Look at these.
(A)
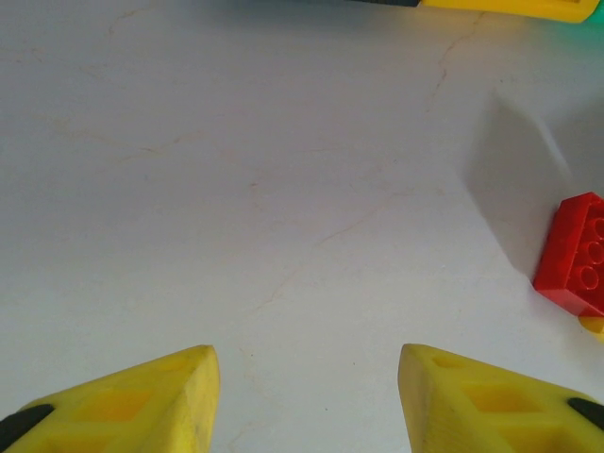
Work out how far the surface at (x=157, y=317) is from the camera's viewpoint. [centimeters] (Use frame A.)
The surface at (x=157, y=317) sits about 16.2 centimeters away.
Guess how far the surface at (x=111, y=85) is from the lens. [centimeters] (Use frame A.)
17.8 centimeters or so.
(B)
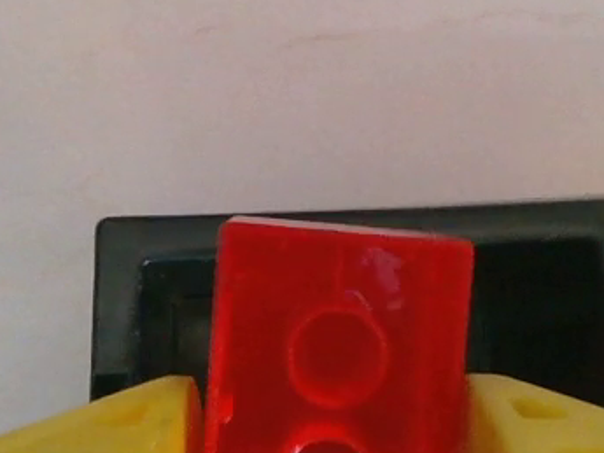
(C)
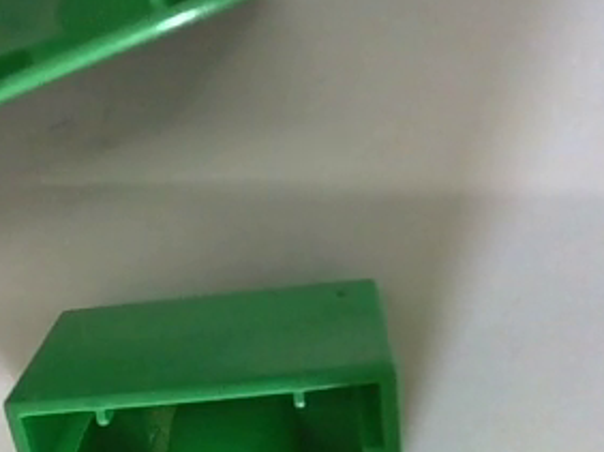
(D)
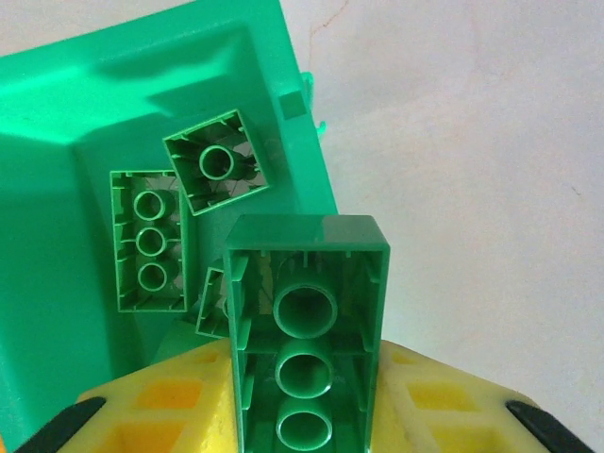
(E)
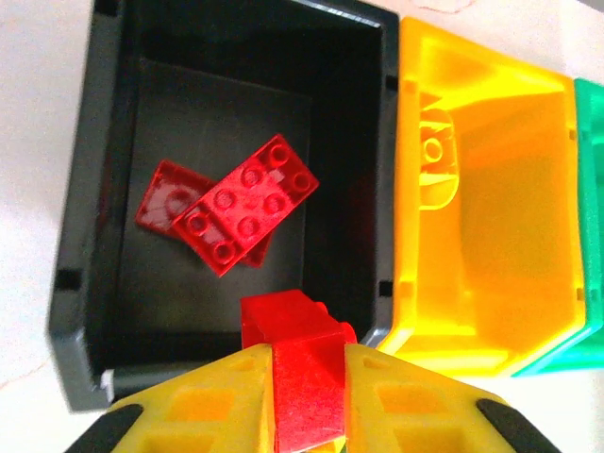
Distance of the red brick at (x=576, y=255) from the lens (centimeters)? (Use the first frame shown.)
Maybe 20.6 centimeters.
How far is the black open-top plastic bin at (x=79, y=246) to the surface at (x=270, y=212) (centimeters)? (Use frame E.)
My estimate is 7.8 centimeters.
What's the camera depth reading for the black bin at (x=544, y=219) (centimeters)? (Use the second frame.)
Its depth is about 15.2 centimeters.
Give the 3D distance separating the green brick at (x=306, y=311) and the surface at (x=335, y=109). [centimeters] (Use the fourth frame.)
They're about 12.3 centimeters apart.
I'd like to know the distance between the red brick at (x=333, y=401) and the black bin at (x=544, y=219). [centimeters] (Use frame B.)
About 8.8 centimeters, straight-line.
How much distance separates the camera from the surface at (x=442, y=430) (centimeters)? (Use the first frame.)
Estimated at 6.6 centimeters.
